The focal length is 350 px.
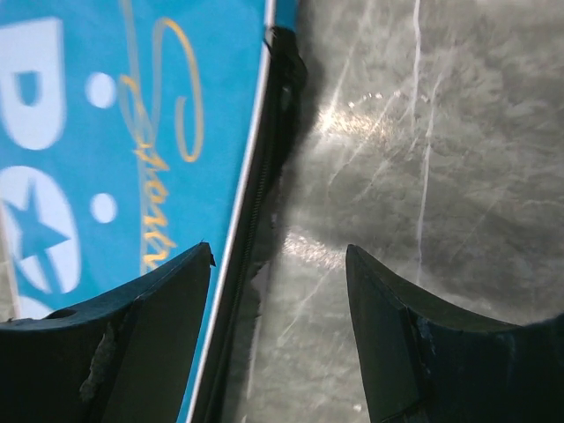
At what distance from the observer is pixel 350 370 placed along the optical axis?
192mm

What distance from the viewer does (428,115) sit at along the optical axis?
5.97 inches

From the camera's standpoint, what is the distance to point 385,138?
0.526 feet

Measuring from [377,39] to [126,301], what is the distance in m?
0.144

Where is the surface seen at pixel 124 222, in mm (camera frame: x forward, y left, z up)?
(205, 98, -8)

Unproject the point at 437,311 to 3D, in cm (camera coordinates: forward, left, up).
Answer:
(7.8, -3.4, -2.3)

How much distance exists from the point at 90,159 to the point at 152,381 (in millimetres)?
162

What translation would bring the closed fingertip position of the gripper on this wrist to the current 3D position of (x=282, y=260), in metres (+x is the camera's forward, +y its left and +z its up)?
(0.045, -0.002, -0.010)

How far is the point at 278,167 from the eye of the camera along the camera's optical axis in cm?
18.4

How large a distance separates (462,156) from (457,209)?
2.3 cm

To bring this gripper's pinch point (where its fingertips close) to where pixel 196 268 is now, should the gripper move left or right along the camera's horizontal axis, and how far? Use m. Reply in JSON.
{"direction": "left", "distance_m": 0.029}

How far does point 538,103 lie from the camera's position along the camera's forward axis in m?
0.136

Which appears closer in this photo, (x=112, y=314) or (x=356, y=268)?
(x=112, y=314)

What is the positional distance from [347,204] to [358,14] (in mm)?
87

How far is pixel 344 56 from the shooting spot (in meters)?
0.160

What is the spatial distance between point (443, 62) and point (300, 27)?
0.068 m

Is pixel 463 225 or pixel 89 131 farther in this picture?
pixel 89 131

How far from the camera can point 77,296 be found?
23.5 cm

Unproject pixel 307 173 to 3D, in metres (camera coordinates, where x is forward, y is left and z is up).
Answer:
(0.178, -0.010, 0.019)

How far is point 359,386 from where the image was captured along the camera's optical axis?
7.55 inches

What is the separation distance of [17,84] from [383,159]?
228 millimetres

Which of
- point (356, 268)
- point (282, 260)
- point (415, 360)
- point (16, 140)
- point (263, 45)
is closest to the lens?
point (415, 360)

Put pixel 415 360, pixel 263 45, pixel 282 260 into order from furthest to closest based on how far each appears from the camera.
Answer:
1. pixel 282 260
2. pixel 263 45
3. pixel 415 360

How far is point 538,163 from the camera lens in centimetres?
13.9

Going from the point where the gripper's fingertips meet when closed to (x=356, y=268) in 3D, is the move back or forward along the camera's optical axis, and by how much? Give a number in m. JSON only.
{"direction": "back", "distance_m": 0.026}

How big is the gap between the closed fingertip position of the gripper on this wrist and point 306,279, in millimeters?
49
